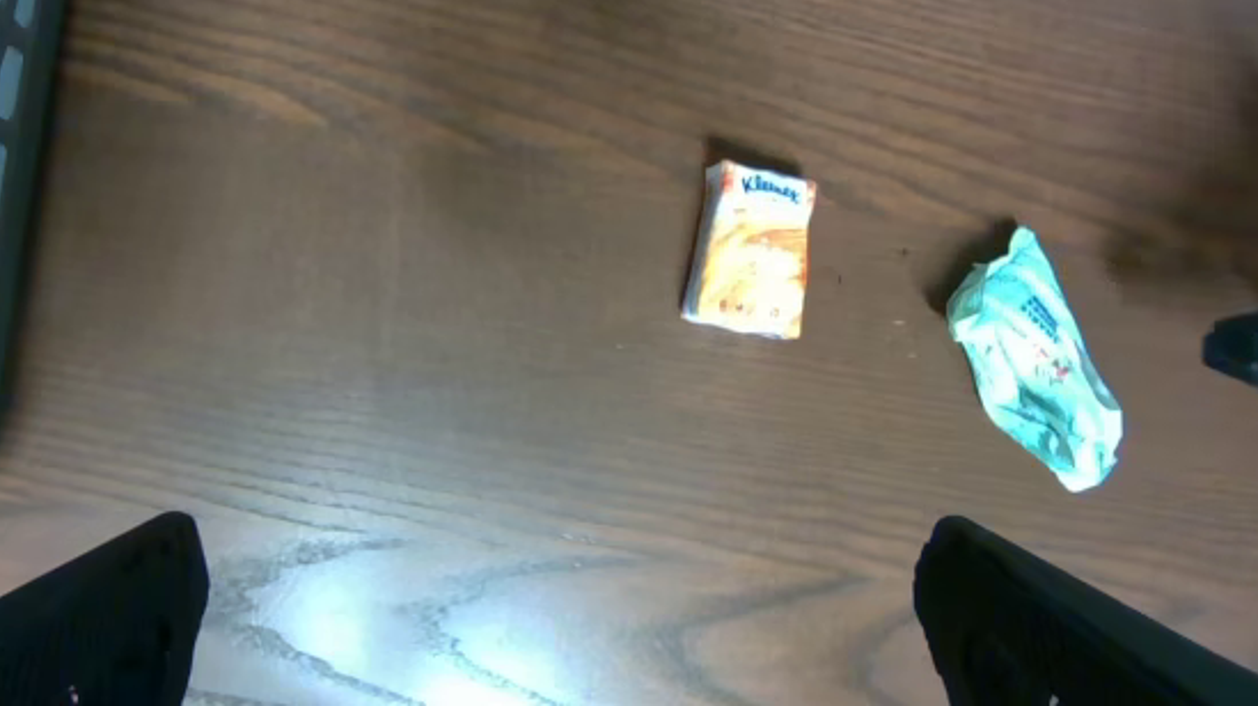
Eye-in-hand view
Prompt: how long the teal packet at (1046, 395) is?
A) 24 centimetres B) 11 centimetres C) 102 centimetres D) 49 centimetres
Response: B

